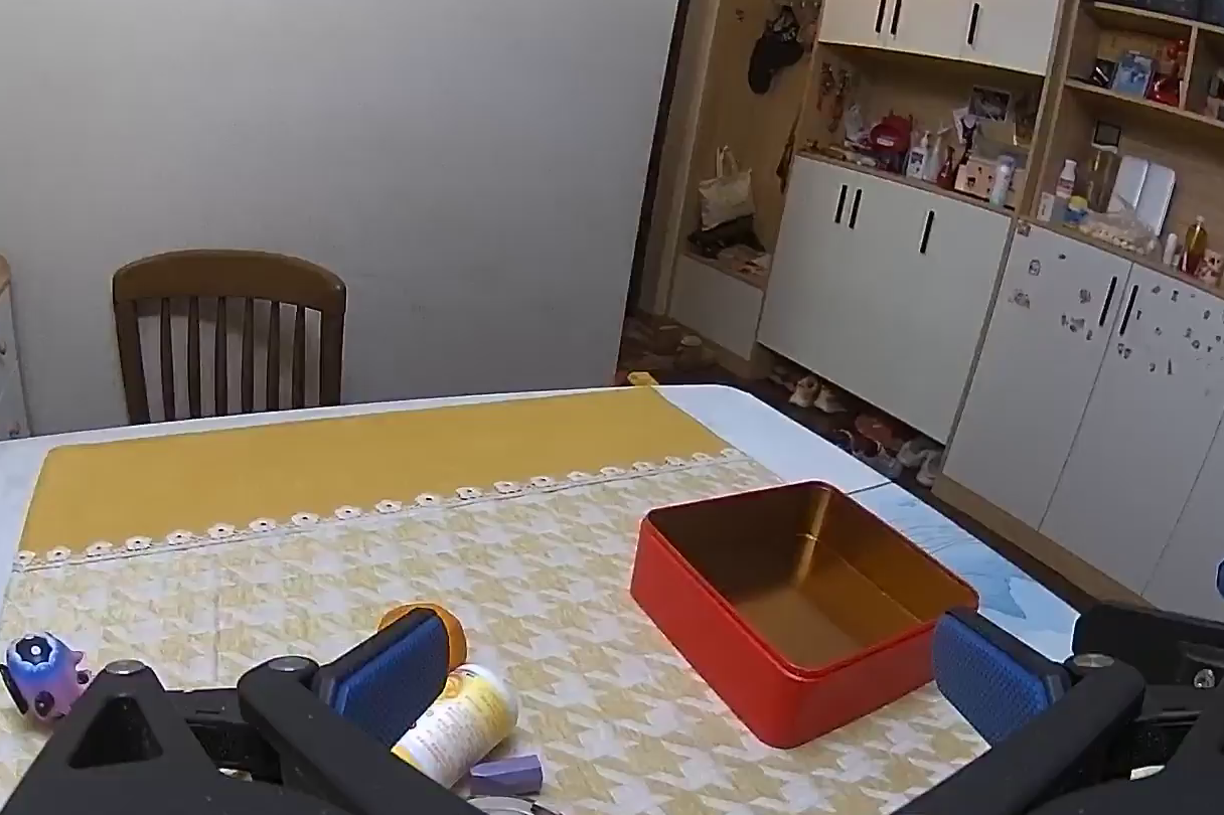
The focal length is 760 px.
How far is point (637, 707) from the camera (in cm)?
43.9
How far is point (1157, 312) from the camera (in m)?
1.803
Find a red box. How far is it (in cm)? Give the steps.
Pixel: (791, 598)
Endpoints: (659, 509), (906, 693)
Size in the image = sqrt((906 - 659)^2 + (693 - 509)^2) = 308 px
Physical size ≈ 21.8 cm
Depth = focal length * physical size / size in the image = 760 * 21.8 / 308 = 53.8 cm
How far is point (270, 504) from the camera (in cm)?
54.1
